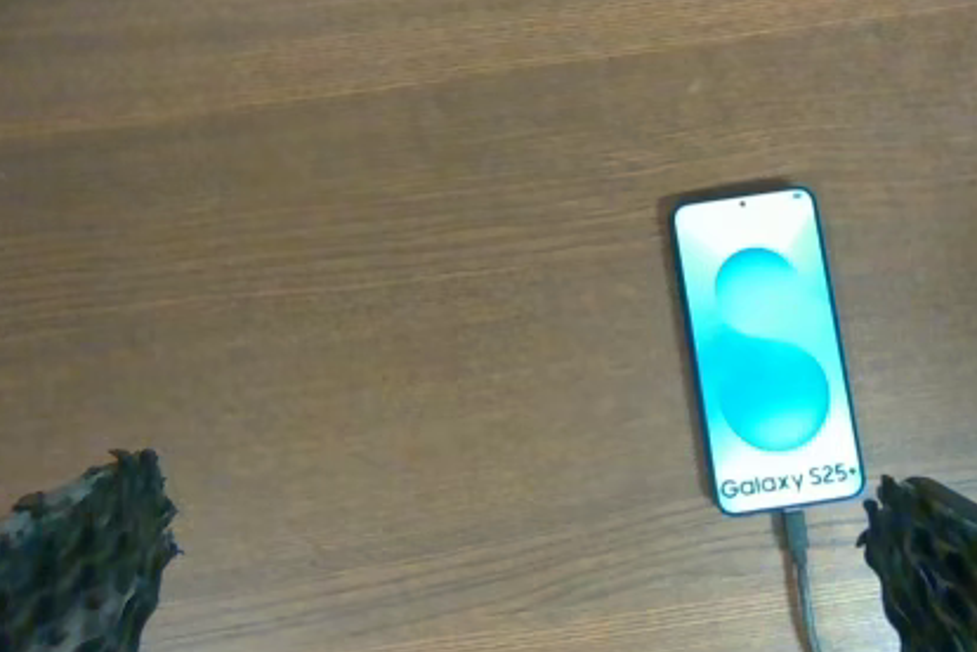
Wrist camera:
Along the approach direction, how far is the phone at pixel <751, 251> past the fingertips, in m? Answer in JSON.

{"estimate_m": 0.281}

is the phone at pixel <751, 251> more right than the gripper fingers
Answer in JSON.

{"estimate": true}

